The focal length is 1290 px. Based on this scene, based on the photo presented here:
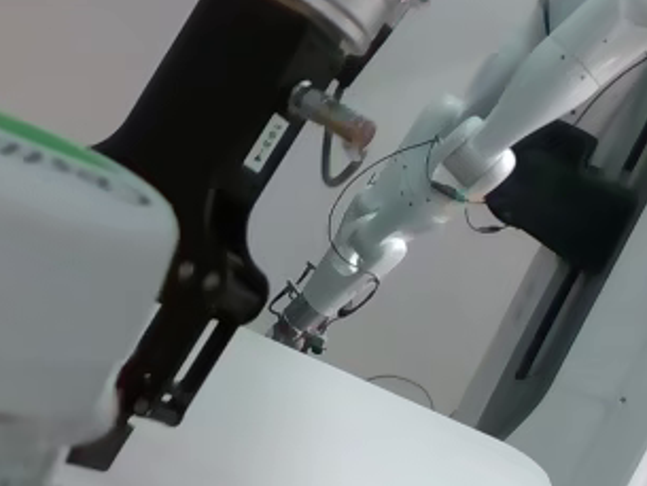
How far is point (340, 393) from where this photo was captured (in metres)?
0.699

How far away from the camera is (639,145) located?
6.410 feet

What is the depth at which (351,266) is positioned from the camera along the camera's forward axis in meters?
1.905

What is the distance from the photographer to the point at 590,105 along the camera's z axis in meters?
2.015

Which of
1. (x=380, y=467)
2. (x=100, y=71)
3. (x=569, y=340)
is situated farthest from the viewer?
(x=569, y=340)

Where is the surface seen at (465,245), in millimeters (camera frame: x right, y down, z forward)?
(234, 4, 2167)

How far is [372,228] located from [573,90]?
0.335 meters

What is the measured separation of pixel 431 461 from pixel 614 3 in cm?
124.7

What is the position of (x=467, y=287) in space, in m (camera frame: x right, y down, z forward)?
(0.239, 0.075, 2.181)

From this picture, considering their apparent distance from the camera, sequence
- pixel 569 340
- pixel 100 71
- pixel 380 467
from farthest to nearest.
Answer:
pixel 569 340
pixel 100 71
pixel 380 467

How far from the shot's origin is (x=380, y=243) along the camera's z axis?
188.4 cm

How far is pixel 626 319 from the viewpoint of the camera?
191.5 cm

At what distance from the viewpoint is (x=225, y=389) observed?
627 millimetres

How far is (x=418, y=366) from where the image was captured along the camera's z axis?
2.209 metres

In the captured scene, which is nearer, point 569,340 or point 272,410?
point 272,410

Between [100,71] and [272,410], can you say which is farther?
[100,71]

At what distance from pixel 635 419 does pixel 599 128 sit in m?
0.439

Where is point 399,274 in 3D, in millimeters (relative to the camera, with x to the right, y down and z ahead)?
(128, 54, 2186)

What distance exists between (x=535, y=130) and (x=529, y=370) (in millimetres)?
371

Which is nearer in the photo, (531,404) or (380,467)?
(380,467)

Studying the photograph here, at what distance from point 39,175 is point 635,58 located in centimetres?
180.2

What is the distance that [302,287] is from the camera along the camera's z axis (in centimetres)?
198.4

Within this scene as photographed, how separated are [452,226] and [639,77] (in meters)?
0.379
